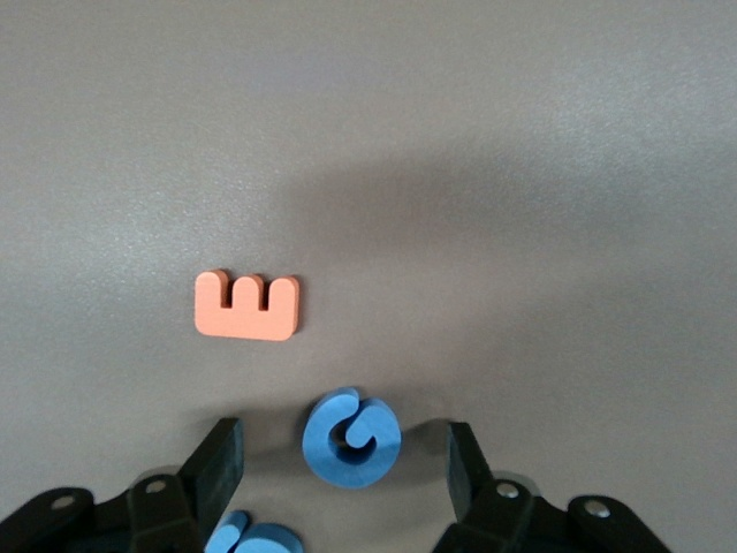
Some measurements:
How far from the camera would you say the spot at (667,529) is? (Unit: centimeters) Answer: 16.1 cm, roughly.
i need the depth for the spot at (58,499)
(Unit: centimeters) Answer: It's about 10.1 cm away.
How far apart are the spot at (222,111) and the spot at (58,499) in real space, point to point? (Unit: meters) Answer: About 0.113 m, straight-line.
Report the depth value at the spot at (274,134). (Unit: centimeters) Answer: The camera is 14.1 cm from the spot at (274,134).
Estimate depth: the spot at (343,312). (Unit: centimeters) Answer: Maybe 14.9 cm.
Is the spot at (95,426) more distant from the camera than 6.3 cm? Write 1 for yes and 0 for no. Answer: 1
